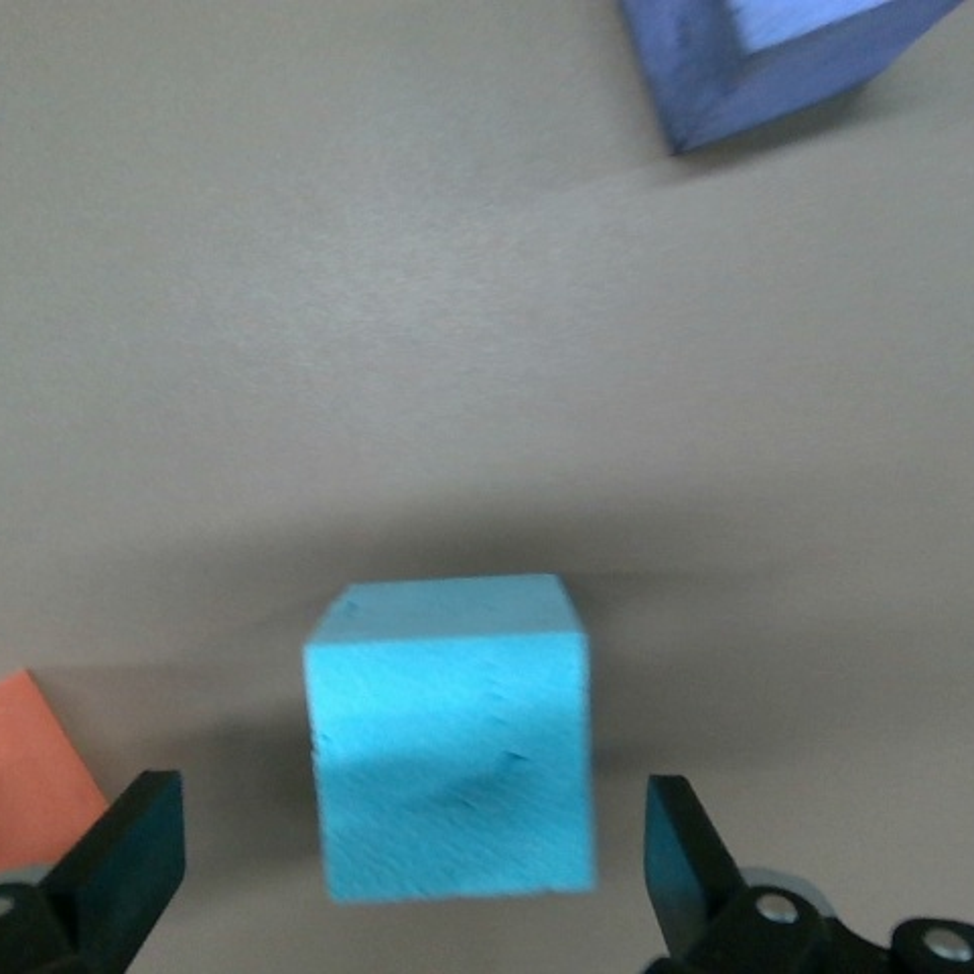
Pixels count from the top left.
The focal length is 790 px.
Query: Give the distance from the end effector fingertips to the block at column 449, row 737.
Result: 1.3 cm
